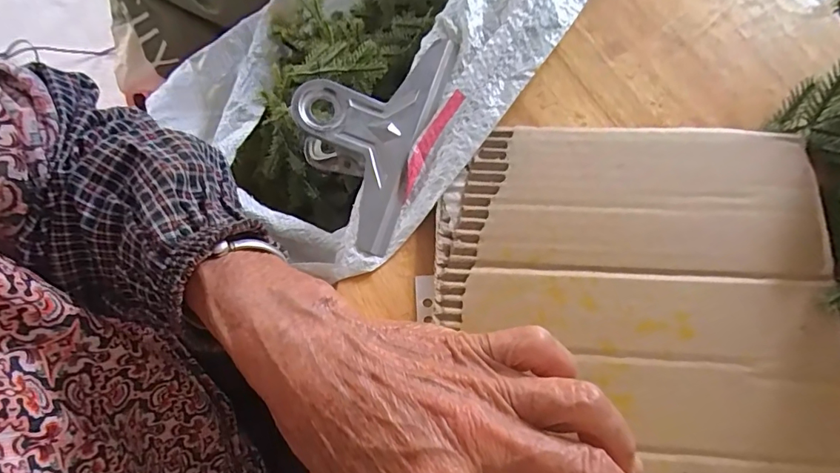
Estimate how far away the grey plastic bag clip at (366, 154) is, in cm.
26.2
